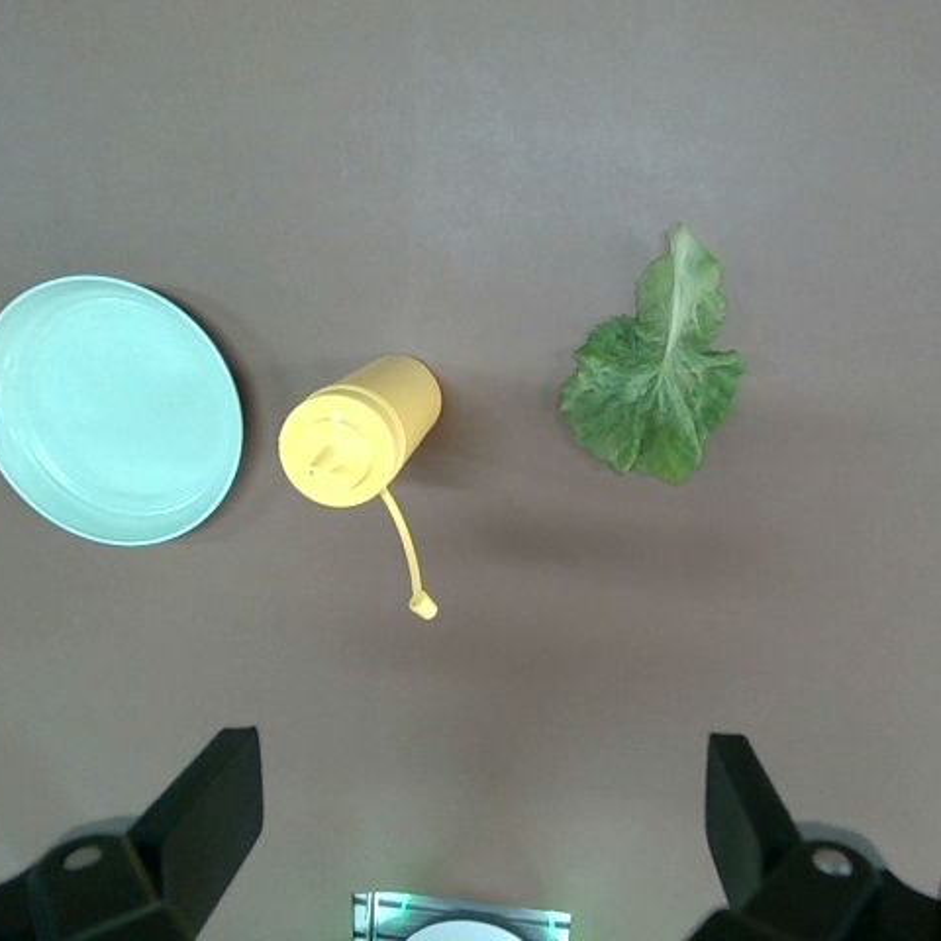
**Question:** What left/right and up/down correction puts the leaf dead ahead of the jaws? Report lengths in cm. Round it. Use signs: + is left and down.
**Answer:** (-9, -7)

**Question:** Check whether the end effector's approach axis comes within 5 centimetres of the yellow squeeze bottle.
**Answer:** No.

